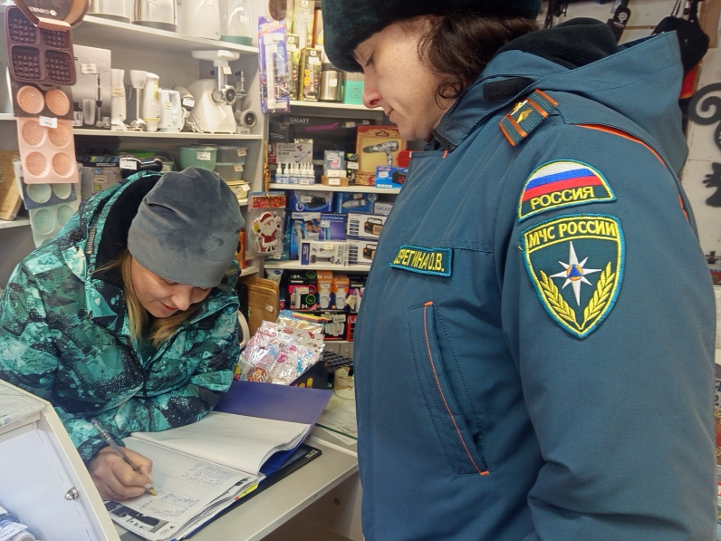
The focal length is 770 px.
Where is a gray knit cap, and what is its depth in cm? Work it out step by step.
Pixel: (187, 227)
Opposite edges: (169, 279), (206, 170)
Size in pixels = √((206 − 169)² + (279 − 170)²) = 115 px
Physical size ≈ 20.5 cm
Depth = focal length × physical size ÷ size in pixels = 770 × 20.5 ÷ 115 = 137.3 cm
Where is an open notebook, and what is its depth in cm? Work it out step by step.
Pixel: (230, 439)
Opposite edges: (134, 437), (304, 437)
Size in pixels = 304 − 134 = 170 px
Physical size ≈ 32.0 cm
Depth = focal length × physical size ÷ size in pixels = 770 × 32.0 ÷ 170 = 144.9 cm
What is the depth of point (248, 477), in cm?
132.7
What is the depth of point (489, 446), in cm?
89.6
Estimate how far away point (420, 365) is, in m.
0.902
